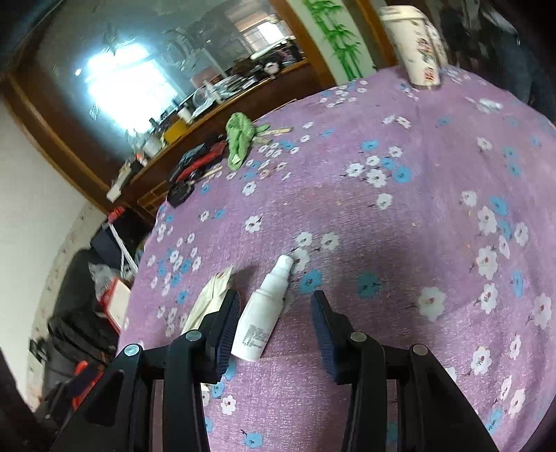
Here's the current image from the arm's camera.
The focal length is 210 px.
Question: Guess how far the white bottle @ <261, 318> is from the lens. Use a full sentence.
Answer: In camera coordinates, the white bottle @ <261, 318> has a depth of 6.7 in.

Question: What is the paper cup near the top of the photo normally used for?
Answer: It is normally used for holding a drink.

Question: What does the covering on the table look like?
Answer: It is purple with a pattern of white and blue flowers.

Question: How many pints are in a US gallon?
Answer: Eight pints

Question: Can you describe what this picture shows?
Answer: A dark two-fingered gripper reaches toward a white bottle on a purple floral surface, with a crumpled pale item beside it, a green cloth and a paper cup farther away, and a cluttered mirror or reflective panel behind.

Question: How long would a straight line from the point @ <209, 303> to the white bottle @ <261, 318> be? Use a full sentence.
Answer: Going straight from the point @ <209, 303> to the white bottle @ <261, 318> covers 2.2 in.

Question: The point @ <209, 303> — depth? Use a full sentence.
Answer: From where the picture was taken, the point @ <209, 303> is about 7.5 in away.

